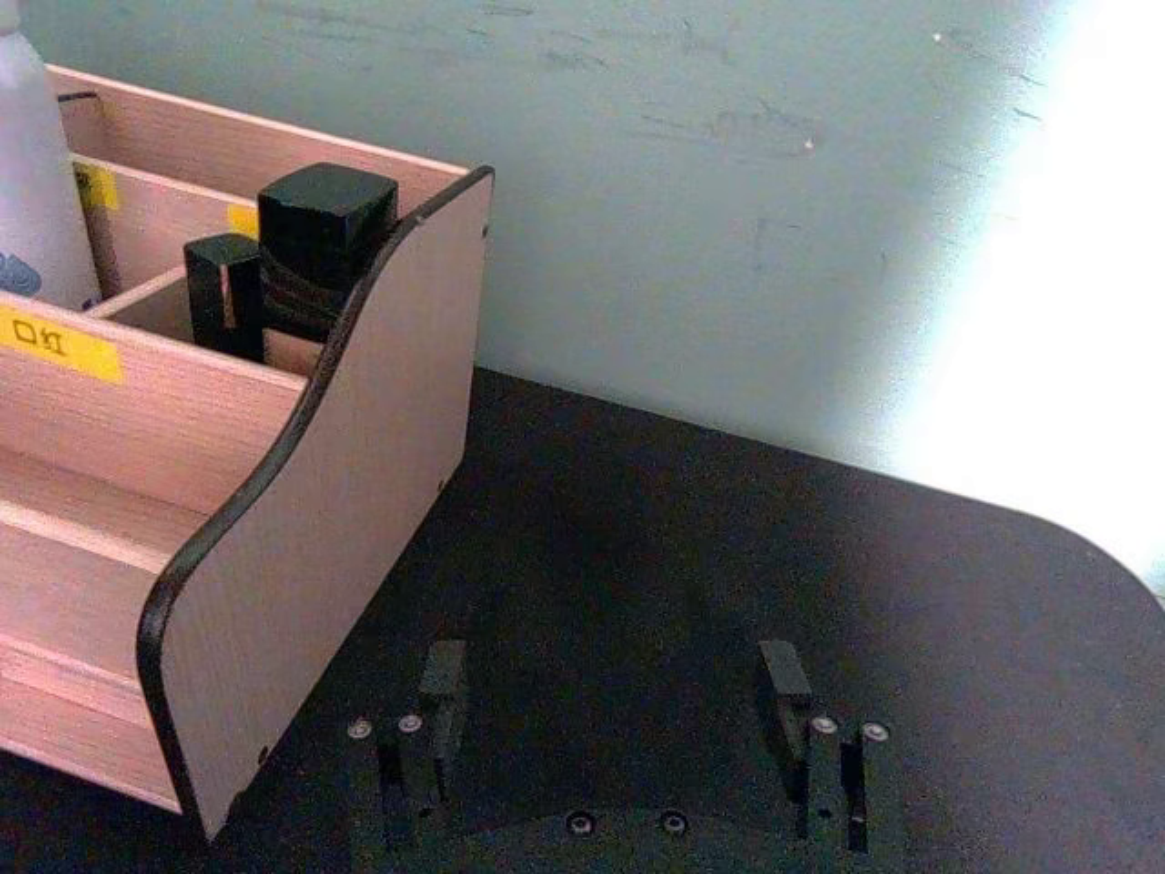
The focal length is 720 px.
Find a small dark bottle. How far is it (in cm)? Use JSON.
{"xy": [330, 213], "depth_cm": 18.5}
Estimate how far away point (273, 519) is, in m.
0.174
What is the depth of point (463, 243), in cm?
25.7
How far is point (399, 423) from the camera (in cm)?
24.3
